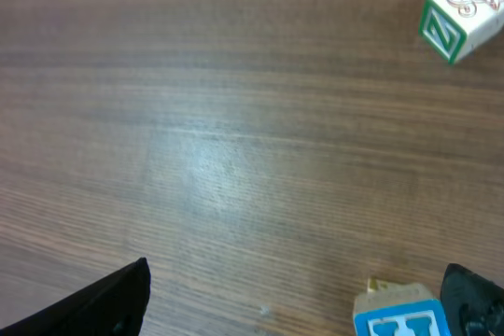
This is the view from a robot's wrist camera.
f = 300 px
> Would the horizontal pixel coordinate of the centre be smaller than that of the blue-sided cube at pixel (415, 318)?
yes
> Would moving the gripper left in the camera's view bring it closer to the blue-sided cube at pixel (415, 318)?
no
